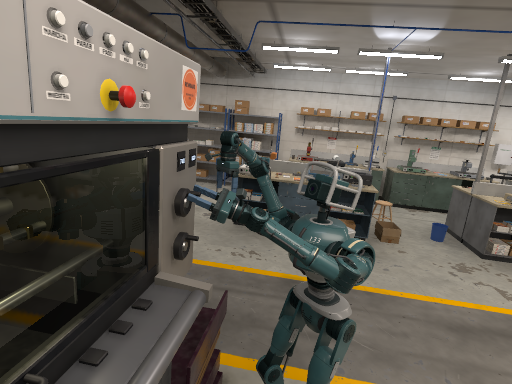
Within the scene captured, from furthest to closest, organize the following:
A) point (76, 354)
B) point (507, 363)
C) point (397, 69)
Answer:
point (397, 69), point (507, 363), point (76, 354)

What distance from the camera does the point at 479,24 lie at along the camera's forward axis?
11.324ft

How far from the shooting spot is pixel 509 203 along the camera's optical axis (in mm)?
4483

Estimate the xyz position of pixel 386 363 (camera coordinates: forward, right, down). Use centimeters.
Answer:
(236.8, 100.0, 131.4)

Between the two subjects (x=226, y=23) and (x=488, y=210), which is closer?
(x=226, y=23)

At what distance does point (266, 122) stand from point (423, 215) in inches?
168.40

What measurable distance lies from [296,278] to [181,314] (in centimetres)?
295.0

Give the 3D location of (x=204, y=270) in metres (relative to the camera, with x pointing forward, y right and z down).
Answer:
(3.533, -0.589, 0.897)

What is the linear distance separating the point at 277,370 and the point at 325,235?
31.91 inches

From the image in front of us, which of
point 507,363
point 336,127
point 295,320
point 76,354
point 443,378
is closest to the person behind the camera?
point 76,354

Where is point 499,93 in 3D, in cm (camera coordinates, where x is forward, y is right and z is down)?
(462.4, 364.4, -147.4)

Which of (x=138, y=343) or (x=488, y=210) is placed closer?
(x=138, y=343)

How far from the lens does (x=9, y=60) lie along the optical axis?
1.257 ft

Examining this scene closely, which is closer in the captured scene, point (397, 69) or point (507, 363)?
point (507, 363)

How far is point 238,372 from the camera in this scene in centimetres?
216.2

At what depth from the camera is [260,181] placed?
4.909 ft

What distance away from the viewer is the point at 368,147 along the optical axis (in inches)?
302.56

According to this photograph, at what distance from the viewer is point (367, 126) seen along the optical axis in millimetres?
7585

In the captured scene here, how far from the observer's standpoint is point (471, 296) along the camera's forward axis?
348.4 centimetres

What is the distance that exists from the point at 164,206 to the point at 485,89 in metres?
8.542

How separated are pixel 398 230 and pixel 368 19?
3.045 metres

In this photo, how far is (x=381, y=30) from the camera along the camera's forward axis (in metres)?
3.962

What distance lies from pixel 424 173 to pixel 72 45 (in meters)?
7.740
